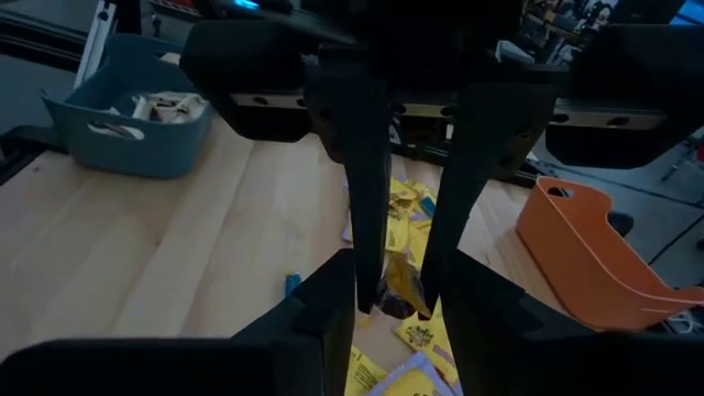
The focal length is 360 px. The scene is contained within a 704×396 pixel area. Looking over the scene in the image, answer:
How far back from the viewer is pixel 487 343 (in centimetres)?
7.0

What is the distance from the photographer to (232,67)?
5.32 inches

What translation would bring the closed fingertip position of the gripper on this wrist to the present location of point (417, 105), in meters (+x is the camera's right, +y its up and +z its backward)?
(0.014, 0.056, -0.033)

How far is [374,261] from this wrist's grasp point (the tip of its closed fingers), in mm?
10

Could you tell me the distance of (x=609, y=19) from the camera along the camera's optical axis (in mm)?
3842

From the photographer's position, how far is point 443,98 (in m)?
0.139

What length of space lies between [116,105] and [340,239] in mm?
339

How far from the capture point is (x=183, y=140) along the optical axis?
0.367m

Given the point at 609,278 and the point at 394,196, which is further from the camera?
the point at 394,196

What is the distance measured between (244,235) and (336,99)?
274 mm

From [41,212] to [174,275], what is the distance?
13.5 cm

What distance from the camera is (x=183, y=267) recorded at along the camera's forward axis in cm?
31.7

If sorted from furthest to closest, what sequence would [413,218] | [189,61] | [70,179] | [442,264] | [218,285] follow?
[413,218] > [70,179] > [218,285] > [189,61] > [442,264]

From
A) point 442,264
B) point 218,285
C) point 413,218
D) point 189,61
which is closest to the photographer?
point 442,264

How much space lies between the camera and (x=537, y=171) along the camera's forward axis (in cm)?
66.9

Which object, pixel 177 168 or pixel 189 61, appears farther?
pixel 177 168

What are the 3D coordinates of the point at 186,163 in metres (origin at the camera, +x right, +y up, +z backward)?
(-0.186, 0.041, -0.393)

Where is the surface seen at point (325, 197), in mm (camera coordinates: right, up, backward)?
(-38, 3, -453)

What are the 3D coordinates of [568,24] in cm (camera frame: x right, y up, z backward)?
(242.7, 199.8, -403.3)

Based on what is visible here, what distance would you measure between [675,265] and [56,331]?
10.355 ft

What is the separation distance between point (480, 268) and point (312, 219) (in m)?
0.338

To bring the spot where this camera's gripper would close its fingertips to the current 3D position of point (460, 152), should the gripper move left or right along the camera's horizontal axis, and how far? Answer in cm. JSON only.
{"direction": "right", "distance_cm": 2.5}

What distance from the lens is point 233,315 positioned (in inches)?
11.71

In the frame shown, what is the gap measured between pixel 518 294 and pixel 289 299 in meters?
0.046

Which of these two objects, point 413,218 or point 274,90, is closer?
point 274,90

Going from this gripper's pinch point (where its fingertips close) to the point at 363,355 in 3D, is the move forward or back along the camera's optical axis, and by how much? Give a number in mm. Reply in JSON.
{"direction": "forward", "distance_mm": 186}

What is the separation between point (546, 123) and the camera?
0.386 ft
